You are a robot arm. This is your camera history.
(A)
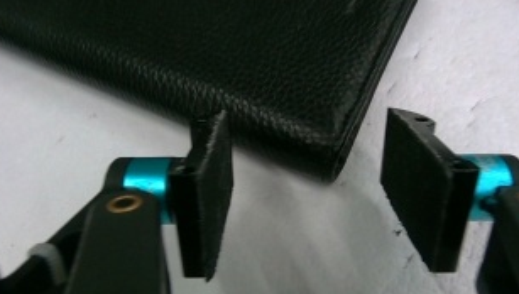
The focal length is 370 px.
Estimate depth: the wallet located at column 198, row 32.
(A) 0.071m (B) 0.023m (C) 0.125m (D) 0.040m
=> C
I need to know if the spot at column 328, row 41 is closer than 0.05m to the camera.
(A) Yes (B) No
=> B
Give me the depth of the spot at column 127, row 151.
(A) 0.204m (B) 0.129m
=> B
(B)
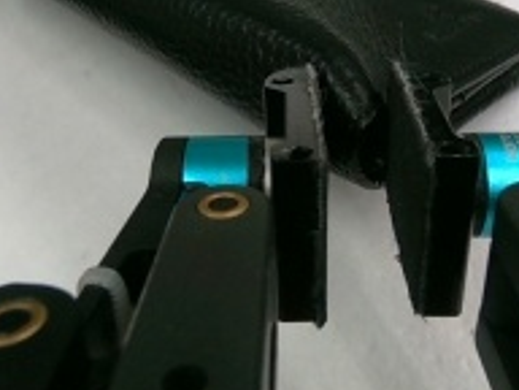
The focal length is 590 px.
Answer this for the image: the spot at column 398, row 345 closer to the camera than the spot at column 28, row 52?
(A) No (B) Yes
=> B
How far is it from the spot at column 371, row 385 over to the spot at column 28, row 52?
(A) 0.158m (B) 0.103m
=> A
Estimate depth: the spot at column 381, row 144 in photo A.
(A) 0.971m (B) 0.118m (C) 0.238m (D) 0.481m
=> B
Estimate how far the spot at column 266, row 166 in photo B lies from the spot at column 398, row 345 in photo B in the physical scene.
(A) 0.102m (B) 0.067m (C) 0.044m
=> B
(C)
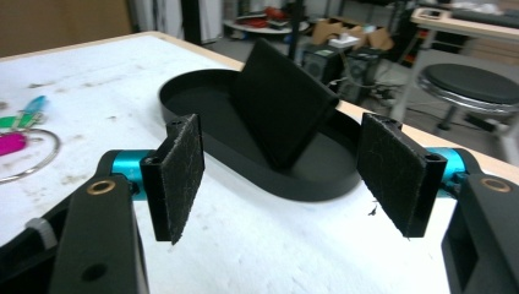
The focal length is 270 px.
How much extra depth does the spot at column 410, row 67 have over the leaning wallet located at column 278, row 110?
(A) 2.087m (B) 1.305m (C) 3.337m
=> A
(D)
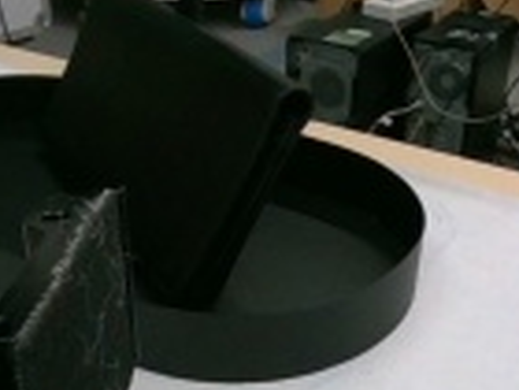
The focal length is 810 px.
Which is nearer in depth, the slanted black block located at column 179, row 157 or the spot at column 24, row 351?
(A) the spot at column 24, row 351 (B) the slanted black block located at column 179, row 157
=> A
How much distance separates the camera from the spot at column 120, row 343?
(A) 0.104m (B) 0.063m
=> A
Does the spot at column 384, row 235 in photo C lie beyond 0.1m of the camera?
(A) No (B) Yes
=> B
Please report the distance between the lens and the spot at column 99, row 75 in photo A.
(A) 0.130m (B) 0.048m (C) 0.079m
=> A
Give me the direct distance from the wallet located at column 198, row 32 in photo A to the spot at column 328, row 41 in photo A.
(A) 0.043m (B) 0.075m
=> A
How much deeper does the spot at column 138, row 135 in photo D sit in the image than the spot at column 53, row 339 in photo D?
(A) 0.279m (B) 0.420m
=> A
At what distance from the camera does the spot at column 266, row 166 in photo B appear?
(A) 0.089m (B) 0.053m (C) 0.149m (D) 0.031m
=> A
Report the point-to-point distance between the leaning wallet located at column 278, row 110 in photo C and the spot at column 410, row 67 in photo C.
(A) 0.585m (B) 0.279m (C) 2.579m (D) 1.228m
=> C
